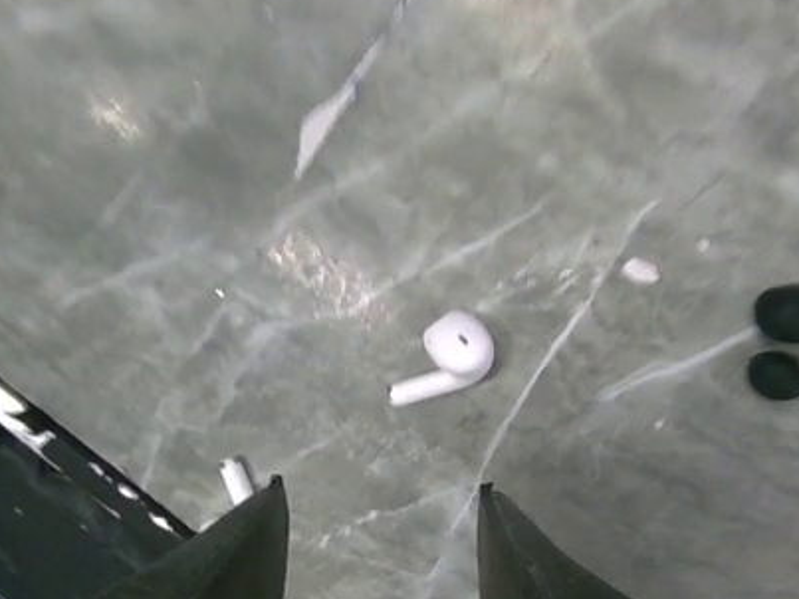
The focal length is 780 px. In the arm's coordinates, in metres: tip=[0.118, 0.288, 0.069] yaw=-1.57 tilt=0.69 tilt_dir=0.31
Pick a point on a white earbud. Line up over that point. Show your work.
White earbud: pixel (456, 340)
Spot straight below the gripper: (446, 430)
Offset right in the image: about 0.004 m
Offset up in the image: about 0.026 m
Image right, in the arm's axes = (cos(yaw), sin(yaw)) = (cos(-1.57), sin(-1.57)) = (0.001, -1.000)
Image up, in the arm's axes = (-sin(yaw), cos(yaw)) = (1.000, 0.001)
Move = offset right * image right + offset up * image up = 0.004 * (0.001, -1.000) + 0.026 * (1.000, 0.001) = (0.026, -0.004) m
Target = tip + move = (0.118, 0.288) + (0.026, -0.004) = (0.144, 0.284) m
Length of the move = sqrt(0.026^2 + (-0.004)^2) = 0.026 m
Lined up already (within 0.02 m)? 0.026 >= 0.02, so no
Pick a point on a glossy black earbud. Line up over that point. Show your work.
Glossy black earbud: pixel (796, 314)
Spot straight below the gripper: (446, 430)
Offset right in the image: about 0.081 m
Offset up in the image: about 0.034 m
Image right, in the arm's axes = (cos(yaw), sin(yaw)) = (cos(-1.57), sin(-1.57)) = (0.001, -1.000)
Image up, in the arm's axes = (-sin(yaw), cos(yaw)) = (1.000, 0.001)
Move = offset right * image right + offset up * image up = 0.081 * (0.001, -1.000) + 0.034 * (1.000, 0.001) = (0.034, -0.081) m
Target = tip + move = (0.118, 0.288) + (0.034, -0.081) = (0.152, 0.207) m
Length of the move = sqrt(0.034^2 + (-0.081)^2) = 0.088 m
Lined up already (within 0.02 m)? 0.088 >= 0.02, so no
